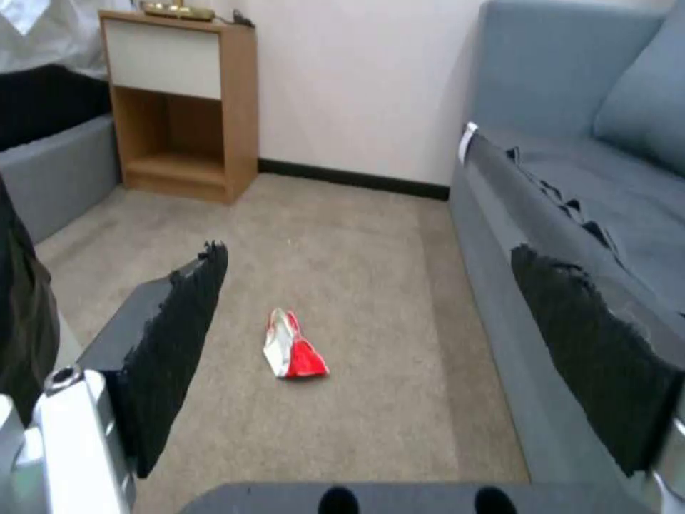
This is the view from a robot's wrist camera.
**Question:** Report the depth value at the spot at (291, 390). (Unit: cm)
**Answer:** 65.3 cm

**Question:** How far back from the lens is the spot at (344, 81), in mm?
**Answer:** 1365 mm

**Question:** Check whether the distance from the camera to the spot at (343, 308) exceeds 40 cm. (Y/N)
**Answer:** Y

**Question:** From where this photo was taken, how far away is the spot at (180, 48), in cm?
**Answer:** 107.0 cm

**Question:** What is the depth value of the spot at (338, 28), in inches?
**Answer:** 51.3 in

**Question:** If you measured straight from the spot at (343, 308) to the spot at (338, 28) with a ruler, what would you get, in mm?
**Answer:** 864 mm

